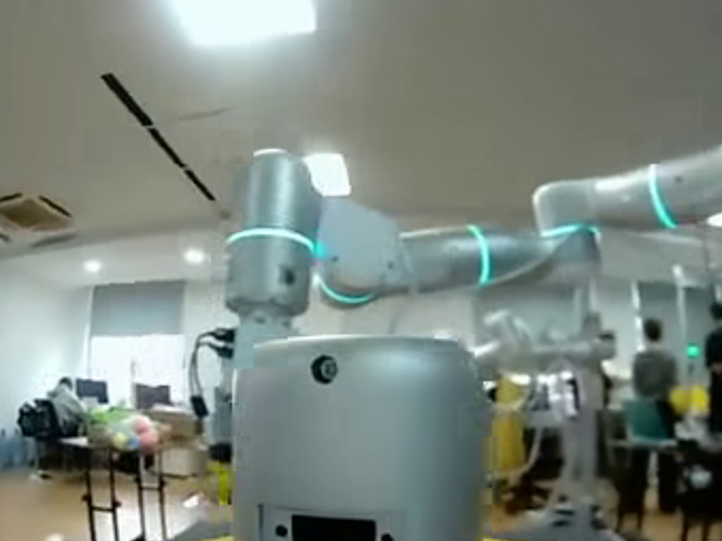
**Question:** depth from camera for the surface at x=156, y=503
Answer in m.
**Answer:** 2.9m.

**Question:** How much distance separates the camera from the surface at x=688, y=43? Answer in m.
**Answer:** 1.7m.

**Question:** How far from the camera would you say the surface at x=375, y=173 is? Answer in m.
**Answer:** 3.4m.

**Question:** How much further from the lens than the surface at x=429, y=15 is the surface at x=392, y=197? Answer in m.
**Answer:** 1.9m.

**Question:** Of the grey cylindrical probe at pixel x=358, y=463 and the surface at x=601, y=75, is the latter farther from the camera?
**Answer:** Yes.

**Question:** is the surface at x=303, y=418 further away than 0.043m from cam
**Answer:** Yes.

